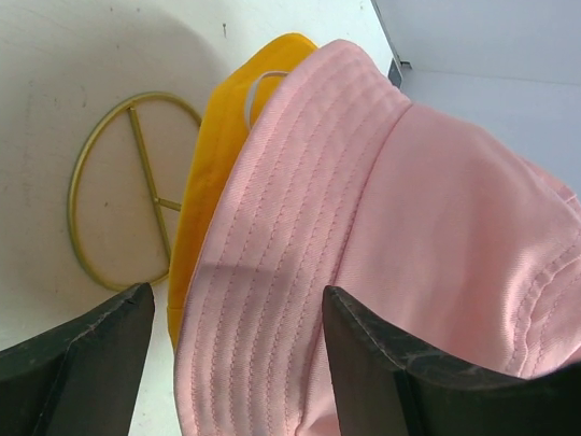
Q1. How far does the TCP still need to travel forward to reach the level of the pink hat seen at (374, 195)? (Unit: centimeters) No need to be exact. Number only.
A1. 4

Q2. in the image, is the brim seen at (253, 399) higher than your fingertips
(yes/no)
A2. no

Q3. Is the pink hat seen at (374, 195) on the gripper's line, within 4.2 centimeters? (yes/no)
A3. no

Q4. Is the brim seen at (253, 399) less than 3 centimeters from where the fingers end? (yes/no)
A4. no

